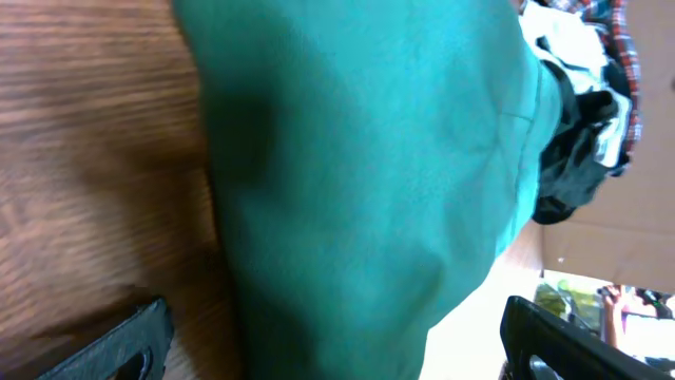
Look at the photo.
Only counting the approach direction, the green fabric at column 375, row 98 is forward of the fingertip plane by 3.7 cm.
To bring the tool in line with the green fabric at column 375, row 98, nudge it right.
